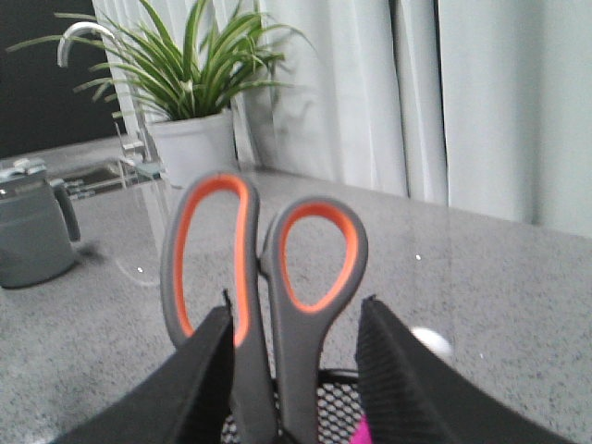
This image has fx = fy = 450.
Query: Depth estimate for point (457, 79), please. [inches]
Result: 21.3in
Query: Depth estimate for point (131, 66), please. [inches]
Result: 33.7in
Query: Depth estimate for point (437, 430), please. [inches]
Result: 2.5in
